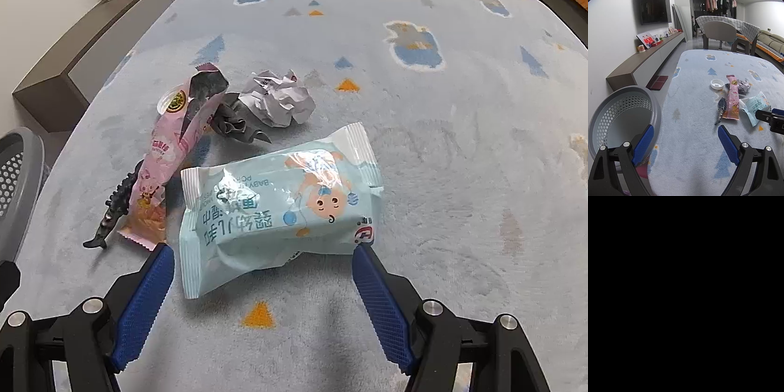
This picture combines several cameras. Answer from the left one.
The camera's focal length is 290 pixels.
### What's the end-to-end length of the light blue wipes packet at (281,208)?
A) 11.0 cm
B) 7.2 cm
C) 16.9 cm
A

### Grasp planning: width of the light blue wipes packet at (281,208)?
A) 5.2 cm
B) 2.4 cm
A

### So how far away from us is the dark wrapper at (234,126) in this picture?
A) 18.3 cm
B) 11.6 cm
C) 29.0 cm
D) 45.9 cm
A

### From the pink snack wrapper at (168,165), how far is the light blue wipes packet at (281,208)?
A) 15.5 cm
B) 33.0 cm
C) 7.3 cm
C

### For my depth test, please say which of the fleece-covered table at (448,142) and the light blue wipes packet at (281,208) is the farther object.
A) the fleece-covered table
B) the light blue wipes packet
A

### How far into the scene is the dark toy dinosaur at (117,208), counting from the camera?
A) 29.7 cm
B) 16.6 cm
B

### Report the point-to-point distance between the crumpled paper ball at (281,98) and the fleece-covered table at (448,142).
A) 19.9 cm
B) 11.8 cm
B

